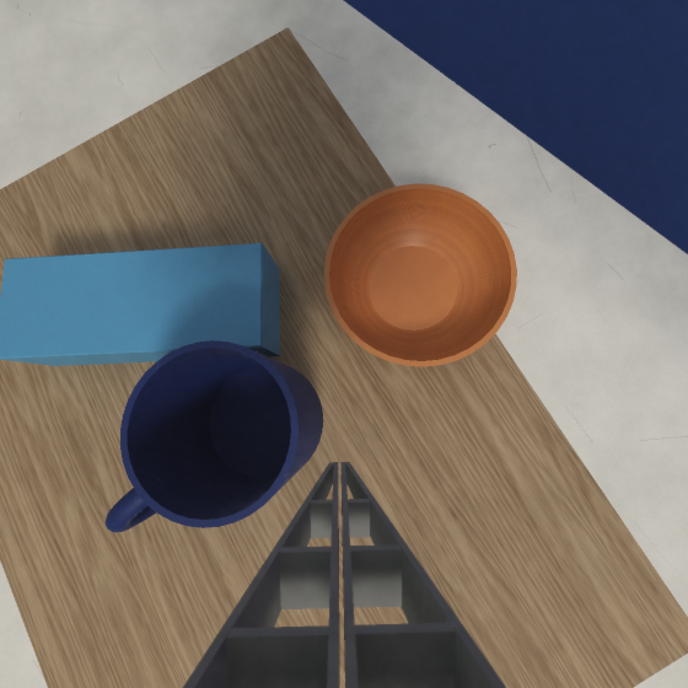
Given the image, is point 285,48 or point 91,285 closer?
point 91,285

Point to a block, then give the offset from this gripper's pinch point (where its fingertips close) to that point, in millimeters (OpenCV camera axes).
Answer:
(138, 304), offset (-110, -65, 75)

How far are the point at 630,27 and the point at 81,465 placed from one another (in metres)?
0.60

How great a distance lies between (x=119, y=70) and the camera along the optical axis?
27.8 cm

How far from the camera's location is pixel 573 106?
461mm

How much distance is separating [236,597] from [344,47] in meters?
0.37

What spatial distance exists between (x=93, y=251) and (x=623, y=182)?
0.61 m

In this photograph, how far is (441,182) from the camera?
24.8 cm

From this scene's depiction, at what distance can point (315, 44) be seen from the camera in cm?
27.1

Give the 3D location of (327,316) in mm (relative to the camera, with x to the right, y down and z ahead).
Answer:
(-11, -18, 238)

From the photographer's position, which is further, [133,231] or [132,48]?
[132,48]

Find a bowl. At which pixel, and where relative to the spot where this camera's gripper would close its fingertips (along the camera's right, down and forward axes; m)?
(420, 275), offset (0.050, -0.086, 0.107)

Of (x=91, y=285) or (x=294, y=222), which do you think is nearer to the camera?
(x=91, y=285)

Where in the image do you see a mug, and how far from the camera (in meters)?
(213, 435), 0.227 meters

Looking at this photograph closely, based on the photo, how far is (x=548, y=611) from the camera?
205 millimetres

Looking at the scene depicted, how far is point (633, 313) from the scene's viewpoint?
0.745ft

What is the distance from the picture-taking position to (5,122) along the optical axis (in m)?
0.28

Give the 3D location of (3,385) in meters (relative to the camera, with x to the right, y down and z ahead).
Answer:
(-0.225, 0.027, 0.245)

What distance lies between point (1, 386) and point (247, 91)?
26.2 cm

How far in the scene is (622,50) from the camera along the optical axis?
1.252 feet
